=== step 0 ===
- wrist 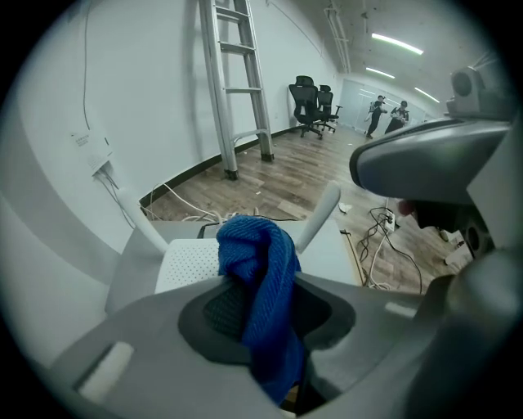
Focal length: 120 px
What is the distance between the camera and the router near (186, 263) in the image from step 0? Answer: Approximately 13.6 cm.
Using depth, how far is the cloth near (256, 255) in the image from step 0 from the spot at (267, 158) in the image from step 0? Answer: Looks like 131.5 cm.
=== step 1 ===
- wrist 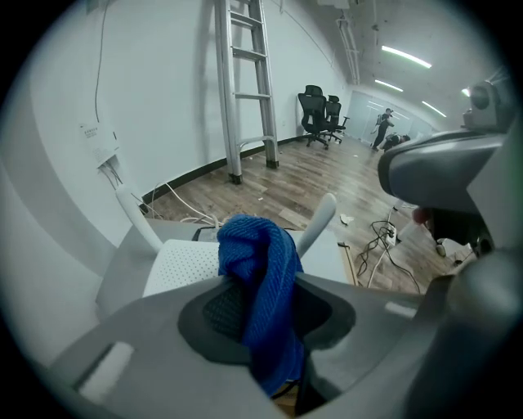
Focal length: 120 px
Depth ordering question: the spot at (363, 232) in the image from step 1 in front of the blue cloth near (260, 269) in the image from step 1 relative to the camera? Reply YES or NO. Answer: NO
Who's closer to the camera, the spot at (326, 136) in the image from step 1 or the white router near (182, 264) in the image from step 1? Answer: The white router near (182, 264) in the image from step 1 is nearer.
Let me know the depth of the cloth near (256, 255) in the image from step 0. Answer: The cloth near (256, 255) in the image from step 0 sits about 8.1 cm away.
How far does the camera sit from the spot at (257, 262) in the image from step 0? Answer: 7.9 cm.
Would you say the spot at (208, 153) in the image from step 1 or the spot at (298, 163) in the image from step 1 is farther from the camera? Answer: The spot at (298, 163) in the image from step 1 is further away.
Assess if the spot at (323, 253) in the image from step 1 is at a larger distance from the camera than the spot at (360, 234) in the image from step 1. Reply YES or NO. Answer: NO
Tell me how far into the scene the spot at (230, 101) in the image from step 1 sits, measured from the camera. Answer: Somewhere near 67.0 cm.
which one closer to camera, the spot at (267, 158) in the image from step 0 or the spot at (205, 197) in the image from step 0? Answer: I'd say the spot at (205, 197) in the image from step 0.
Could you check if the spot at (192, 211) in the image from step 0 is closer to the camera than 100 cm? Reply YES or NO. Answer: YES
